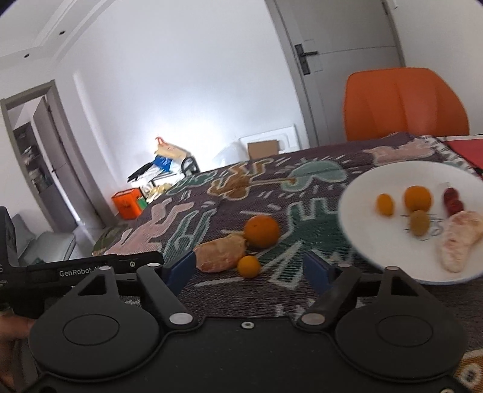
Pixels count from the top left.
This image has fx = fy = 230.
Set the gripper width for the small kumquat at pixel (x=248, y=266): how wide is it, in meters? 0.026 m
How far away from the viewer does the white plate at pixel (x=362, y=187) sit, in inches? 10.0 in
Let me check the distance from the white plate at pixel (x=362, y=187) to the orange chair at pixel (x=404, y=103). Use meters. 0.593 m
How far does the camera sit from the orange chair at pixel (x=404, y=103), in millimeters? 575 mm
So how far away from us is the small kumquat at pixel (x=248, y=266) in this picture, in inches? 9.0 in
